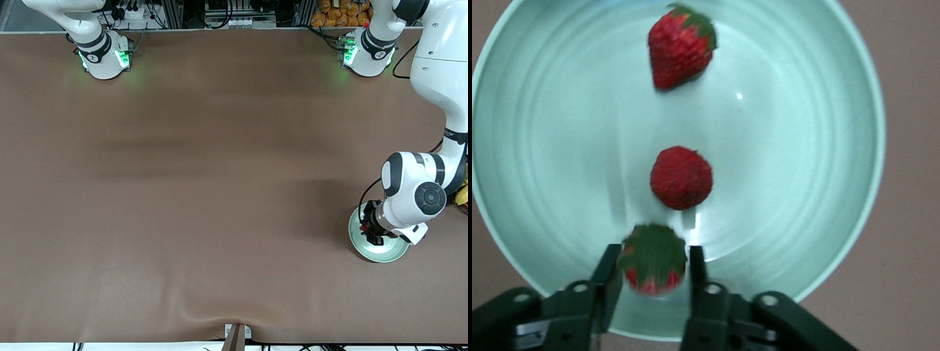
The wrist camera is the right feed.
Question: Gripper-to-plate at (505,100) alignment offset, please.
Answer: left by 75 mm / up by 89 mm

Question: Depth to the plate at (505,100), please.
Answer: approx. 161 mm

